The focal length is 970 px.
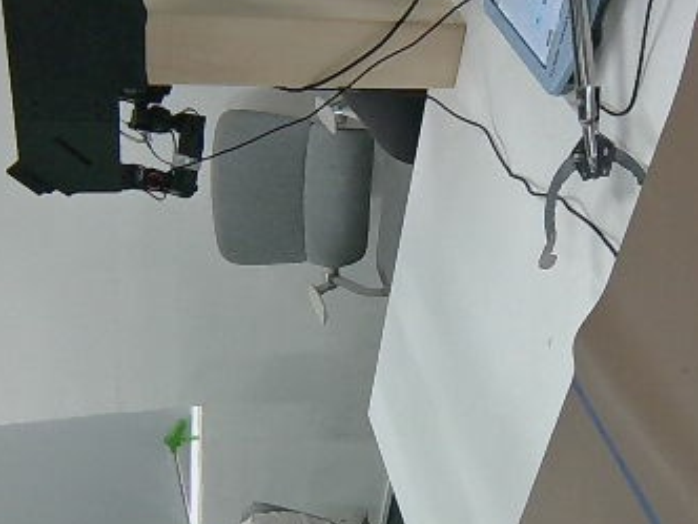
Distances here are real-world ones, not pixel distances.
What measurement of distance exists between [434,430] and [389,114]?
485 millimetres

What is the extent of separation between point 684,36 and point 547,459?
15.17 inches

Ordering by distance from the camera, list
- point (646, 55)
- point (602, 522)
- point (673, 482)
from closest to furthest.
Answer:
1. point (673, 482)
2. point (602, 522)
3. point (646, 55)

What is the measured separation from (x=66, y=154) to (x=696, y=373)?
0.874 meters

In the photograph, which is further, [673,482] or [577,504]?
[577,504]

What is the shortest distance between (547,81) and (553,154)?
3.46 inches

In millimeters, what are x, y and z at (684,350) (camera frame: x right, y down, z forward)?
(228, 60, 641)

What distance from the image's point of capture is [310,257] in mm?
2811

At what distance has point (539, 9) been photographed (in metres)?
0.996

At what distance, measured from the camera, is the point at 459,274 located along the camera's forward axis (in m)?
1.324

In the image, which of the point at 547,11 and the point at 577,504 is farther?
the point at 547,11

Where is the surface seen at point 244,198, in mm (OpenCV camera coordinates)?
(-279, -170, 2702)

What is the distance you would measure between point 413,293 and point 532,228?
0.442 metres

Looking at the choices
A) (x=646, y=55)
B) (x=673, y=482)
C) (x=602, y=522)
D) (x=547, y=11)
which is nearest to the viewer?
(x=673, y=482)

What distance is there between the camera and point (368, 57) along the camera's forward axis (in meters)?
1.264

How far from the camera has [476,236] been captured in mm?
1258

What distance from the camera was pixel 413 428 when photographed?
1.553 metres

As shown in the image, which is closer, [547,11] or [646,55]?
[646,55]

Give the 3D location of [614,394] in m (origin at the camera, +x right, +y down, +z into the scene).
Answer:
(0.206, 0.103, 0.733)

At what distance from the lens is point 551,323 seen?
106.3 centimetres

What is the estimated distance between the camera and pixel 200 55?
3.993ft

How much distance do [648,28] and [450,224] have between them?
53.8cm

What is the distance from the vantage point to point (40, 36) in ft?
3.799
